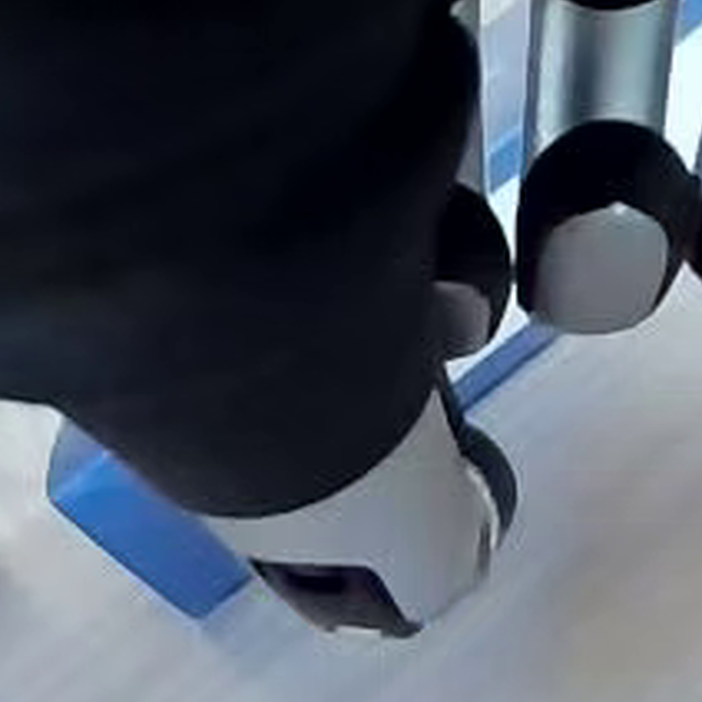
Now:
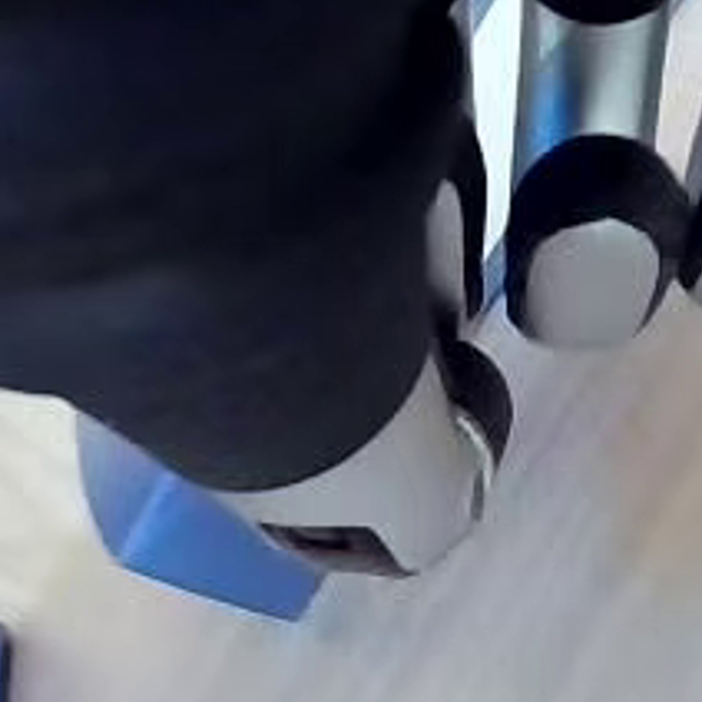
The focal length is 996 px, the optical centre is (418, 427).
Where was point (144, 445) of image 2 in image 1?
on the gripper
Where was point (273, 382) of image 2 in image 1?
on the gripper
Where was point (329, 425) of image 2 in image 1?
on the gripper
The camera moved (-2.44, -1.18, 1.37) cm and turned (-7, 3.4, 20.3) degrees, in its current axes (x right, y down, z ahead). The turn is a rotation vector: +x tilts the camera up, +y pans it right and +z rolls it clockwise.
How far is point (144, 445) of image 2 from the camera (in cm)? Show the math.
Same point in image 1: it moves with the camera, so can't triangulate
Estimated depth ≈ 7.5 cm
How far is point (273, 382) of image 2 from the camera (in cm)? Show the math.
Same point in image 1: it moves with the camera, so can't triangulate
Estimated depth ≈ 6.8 cm
